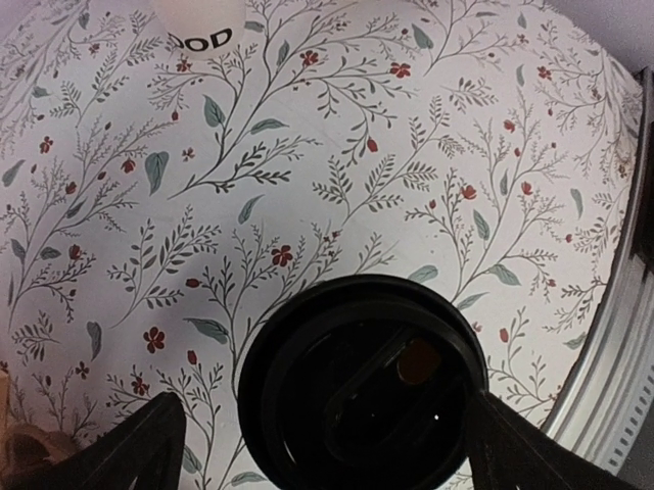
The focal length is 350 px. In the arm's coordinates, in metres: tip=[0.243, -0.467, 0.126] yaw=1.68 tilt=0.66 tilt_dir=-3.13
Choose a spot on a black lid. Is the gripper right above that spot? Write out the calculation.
Black lid: at (362, 373)
Where the gripper would land: (324, 413)
Gap right in the image: about 0.010 m
Gap up in the image: about 0.013 m
Image right, in the arm's axes = (cos(yaw), sin(yaw)) = (cos(1.68), sin(1.68)) = (-0.109, 0.994)
Image up, in the arm's axes = (-sin(yaw), cos(yaw)) = (-0.994, -0.109)
Move = gap right * image right + gap up * image up = 0.010 * (-0.109, 0.994) + 0.013 * (-0.994, -0.109) = (-0.014, 0.009) m
New position = tip + move = (0.243, -0.467) + (-0.014, 0.009) = (0.229, -0.458) m
Distance to move = sqrt((-0.014)^2 + 0.009^2) = 0.017 m
Lined up (within 0.02 m)? 0.017 < 0.02, so yes
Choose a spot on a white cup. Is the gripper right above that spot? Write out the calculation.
White cup: at (205, 28)
Where the gripper would land: (324, 413)
Gap right in the image: about -0.083 m
Gap up in the image: about 0.227 m
Image right, in the arm's axes = (cos(yaw), sin(yaw)) = (cos(1.68), sin(1.68)) = (-0.109, 0.994)
Image up, in the arm's axes = (-sin(yaw), cos(yaw)) = (-0.994, -0.109)
Move = gap right * image right + gap up * image up = -0.083 * (-0.109, 0.994) + 0.227 * (-0.994, -0.109) = (-0.217, -0.107) m
New position = tip + move = (0.243, -0.467) + (-0.217, -0.107) = (0.026, -0.574) m
Distance to move = sqrt((-0.217)^2 + (-0.107)^2) = 0.242 m
Lined up (within 0.02 m)? 0.242 >= 0.02, so no
